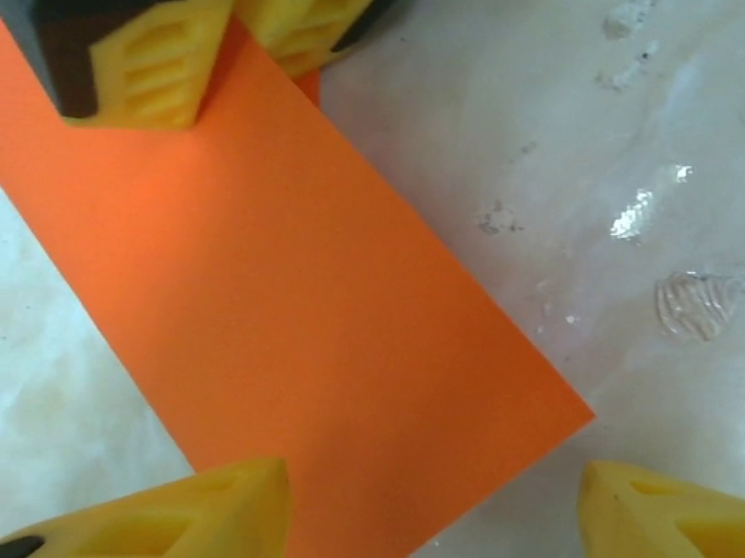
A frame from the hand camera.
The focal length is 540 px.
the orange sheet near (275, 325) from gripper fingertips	1.8 inches
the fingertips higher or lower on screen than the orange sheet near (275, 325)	lower
